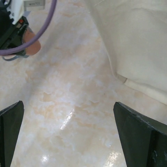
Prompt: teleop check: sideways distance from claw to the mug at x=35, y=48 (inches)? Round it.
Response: 4 in left.

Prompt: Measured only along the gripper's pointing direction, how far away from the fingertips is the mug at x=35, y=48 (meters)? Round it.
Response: 0.26 m in the pointing direction.

